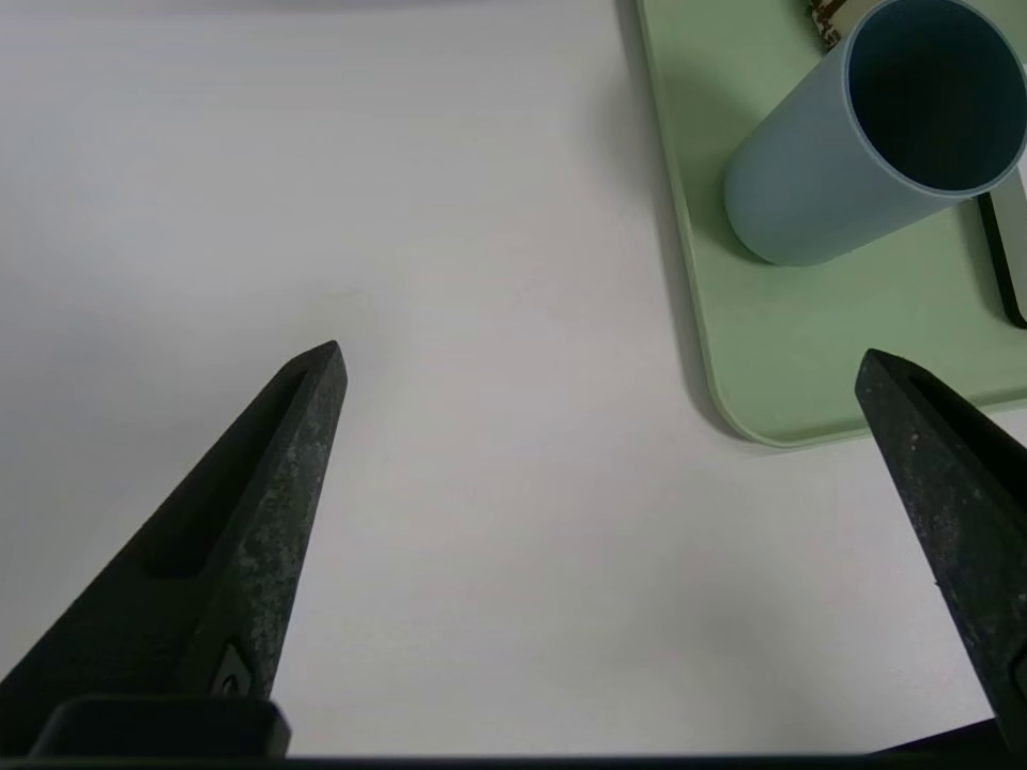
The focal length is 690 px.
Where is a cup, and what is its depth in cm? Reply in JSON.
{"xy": [929, 153], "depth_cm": 26.9}
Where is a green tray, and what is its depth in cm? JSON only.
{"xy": [901, 297], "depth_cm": 33.3}
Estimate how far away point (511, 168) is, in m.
0.308
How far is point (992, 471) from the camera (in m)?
0.096
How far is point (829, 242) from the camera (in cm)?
27.8
